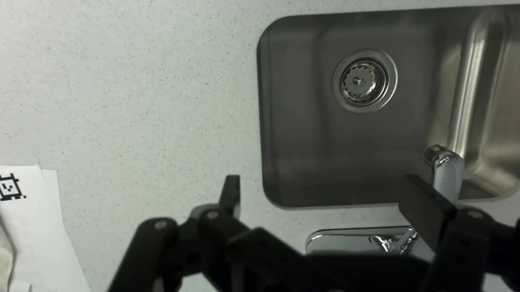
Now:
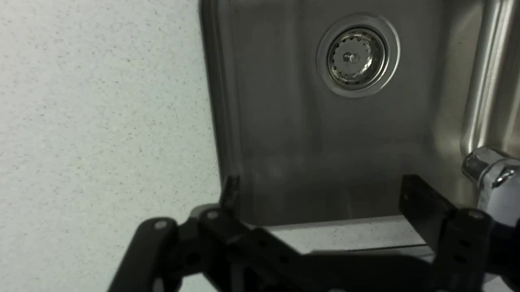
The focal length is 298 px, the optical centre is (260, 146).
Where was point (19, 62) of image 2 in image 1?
[135, 83]
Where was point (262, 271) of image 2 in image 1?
on the gripper
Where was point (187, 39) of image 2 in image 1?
[247, 71]
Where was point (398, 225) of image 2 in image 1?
[393, 210]
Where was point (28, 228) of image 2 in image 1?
[120, 201]
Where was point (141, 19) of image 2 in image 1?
[219, 57]
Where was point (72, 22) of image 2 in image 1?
[173, 59]
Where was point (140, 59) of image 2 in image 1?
[214, 83]
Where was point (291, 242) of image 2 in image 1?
[311, 220]
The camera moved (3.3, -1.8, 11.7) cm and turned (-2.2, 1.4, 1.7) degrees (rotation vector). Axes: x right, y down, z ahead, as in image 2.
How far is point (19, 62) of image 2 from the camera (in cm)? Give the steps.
Same point in image 1: (135, 83)
Lens distortion: small
Corrected for the turn = (135, 83) rotated by (2.2, -1.4, -1.7) degrees = (123, 74)
Disparity in x = 123 − 19 = 104 px
Pixels from centre = 123 − 260 = -137 px
Depth = (focal length × move right − pixels from centre × move ahead) ÷ disparity = (298 × 3.3 − (-137) × 11.7) ÷ 104 = (983.4 − (-1602.9)) ÷ 104 = 2586.3 ÷ 104 = 24.9 cm
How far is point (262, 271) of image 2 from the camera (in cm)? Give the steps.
Same point in image 1: it moves with the camera, so can't triangulate
Depth ≈ 8.3 cm
